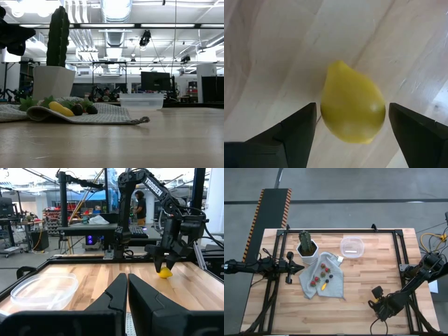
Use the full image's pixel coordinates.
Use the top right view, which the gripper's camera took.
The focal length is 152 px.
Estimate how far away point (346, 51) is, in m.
0.12
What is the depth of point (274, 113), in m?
0.12
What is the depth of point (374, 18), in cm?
11.8
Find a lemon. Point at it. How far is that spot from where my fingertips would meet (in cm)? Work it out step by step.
Where the fingertips would meet: at (357, 109), depth: about 10.9 cm
Lemon: at (351, 103), depth: about 9.6 cm
Ahead = object depth - fingertip depth = 9.6 - 10.9 = -1.3 cm
Right of the fingertips: about -0.4 cm
Down from the fingertips: about -0.6 cm
Total distance = sqrt(ahead^2 + right^2 + down^2) = sqrt((-1.3)^2 + (-0.4)^2 + (-0.6)^2) = 1.5 cm
